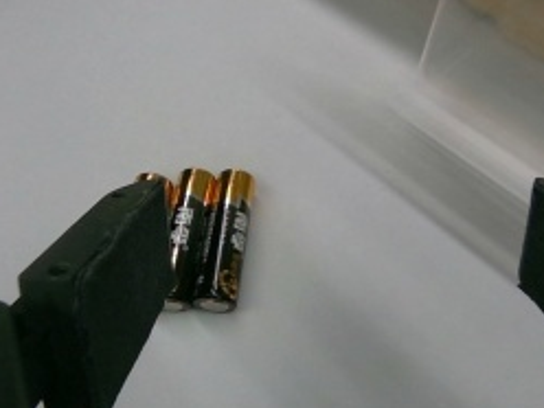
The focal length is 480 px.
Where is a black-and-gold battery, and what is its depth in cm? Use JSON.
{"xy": [196, 196], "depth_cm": 16.9}
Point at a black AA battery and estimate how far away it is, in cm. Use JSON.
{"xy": [229, 224], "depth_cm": 16.4}
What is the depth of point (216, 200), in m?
0.170
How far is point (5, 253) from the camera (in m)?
0.163
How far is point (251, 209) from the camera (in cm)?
17.8
